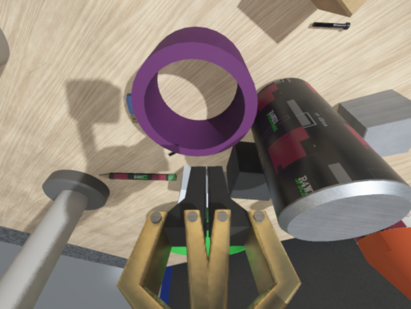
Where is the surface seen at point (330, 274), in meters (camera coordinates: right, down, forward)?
(0.293, 0.280, 0.405)

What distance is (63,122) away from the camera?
0.649 feet

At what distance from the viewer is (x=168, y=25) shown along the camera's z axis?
13.3 cm

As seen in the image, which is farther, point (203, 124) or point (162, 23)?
point (203, 124)

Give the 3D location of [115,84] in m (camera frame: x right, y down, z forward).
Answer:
(-0.086, -0.067, 0.166)

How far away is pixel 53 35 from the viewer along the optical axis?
5.46 inches

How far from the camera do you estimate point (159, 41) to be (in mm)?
141

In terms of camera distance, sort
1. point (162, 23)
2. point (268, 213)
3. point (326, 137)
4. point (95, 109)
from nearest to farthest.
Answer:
1. point (326, 137)
2. point (162, 23)
3. point (95, 109)
4. point (268, 213)

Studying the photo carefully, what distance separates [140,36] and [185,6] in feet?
0.136

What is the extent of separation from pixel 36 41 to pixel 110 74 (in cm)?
5.8

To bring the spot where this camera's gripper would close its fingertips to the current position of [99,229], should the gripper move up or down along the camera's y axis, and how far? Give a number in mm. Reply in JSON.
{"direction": "down", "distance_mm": 165}

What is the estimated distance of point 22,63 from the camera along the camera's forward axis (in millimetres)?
154

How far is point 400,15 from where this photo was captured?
12.8cm

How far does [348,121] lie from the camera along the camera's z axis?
0.168m

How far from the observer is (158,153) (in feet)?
0.760

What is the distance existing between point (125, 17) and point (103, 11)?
15mm

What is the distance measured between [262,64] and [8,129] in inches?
11.58

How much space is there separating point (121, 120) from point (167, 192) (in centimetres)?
15.0

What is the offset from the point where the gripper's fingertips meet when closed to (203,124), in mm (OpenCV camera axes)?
(-3, -47, 84)

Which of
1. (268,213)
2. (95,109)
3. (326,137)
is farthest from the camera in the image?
(268,213)

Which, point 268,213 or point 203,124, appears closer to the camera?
point 203,124

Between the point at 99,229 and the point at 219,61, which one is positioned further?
the point at 99,229

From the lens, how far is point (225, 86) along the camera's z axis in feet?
0.546

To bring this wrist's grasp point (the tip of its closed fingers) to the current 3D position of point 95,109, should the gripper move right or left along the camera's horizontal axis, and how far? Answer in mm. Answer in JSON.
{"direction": "left", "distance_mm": 119}

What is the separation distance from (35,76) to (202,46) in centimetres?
16.9

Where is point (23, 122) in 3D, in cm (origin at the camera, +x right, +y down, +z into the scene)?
(-20.9, -3.6, 19.9)

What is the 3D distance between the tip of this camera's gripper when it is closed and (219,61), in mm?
72
